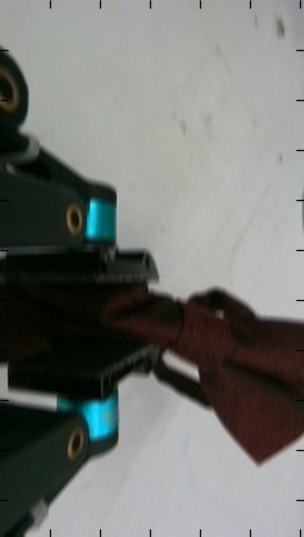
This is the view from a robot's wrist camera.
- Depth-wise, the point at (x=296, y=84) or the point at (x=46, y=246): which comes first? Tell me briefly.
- The point at (x=46, y=246), I think.
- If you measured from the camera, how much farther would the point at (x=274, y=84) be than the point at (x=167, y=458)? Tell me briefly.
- Roughly 15.3 cm farther from the camera.
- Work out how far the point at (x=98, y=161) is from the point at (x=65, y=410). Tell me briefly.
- 15.8 cm or so.
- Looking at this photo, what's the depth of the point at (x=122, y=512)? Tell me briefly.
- Looks like 18.3 cm.
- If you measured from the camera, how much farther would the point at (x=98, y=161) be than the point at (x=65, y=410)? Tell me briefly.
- Estimated 12.9 cm.
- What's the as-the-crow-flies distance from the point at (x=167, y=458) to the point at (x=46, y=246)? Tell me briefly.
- About 19.4 cm apart.
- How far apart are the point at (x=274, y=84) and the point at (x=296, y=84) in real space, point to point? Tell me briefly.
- Estimated: 6.0 cm.
